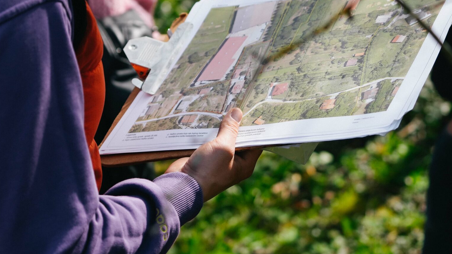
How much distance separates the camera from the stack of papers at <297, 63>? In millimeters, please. 770mm.
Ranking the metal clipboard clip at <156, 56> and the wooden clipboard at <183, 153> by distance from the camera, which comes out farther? The metal clipboard clip.
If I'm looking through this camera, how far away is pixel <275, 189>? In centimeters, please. 159.3cm.
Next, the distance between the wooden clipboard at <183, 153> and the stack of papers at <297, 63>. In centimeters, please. 13.4cm.
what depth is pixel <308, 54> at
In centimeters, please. 77.2cm.
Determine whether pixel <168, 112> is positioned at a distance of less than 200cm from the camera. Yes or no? Yes.
